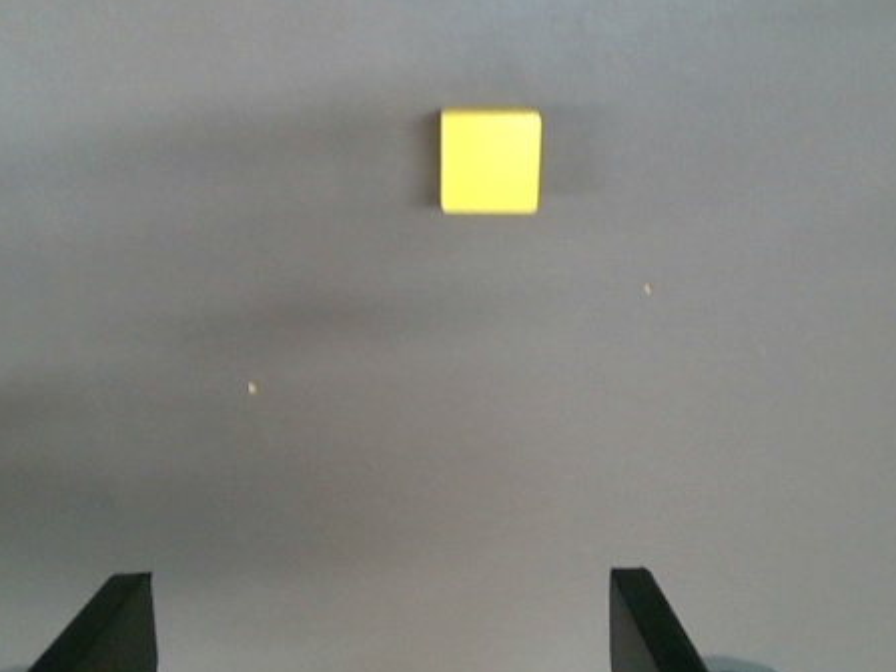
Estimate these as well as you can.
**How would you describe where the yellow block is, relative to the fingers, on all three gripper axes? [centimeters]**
right by 4.1; up by 11.2; forward by 23.4

